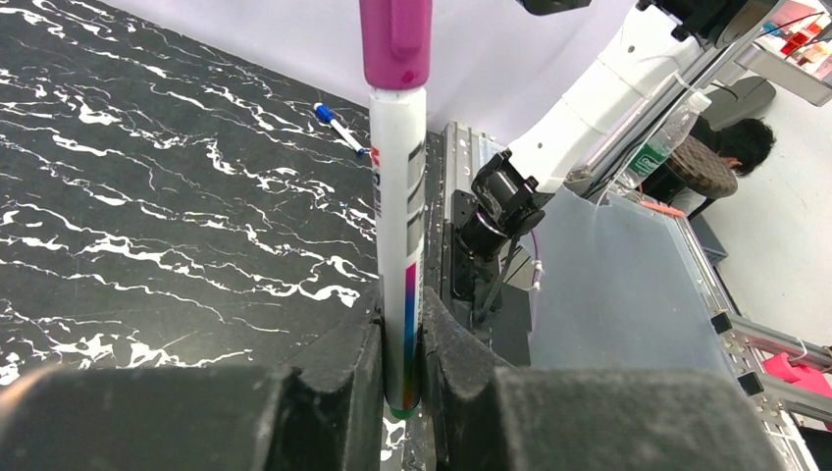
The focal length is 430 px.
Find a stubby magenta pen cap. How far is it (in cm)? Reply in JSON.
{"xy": [393, 19], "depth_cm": 6.7}
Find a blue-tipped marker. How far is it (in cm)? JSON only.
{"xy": [325, 115], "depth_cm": 63.9}
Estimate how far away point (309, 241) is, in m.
0.491
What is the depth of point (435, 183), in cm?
66.4
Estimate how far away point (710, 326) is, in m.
0.711
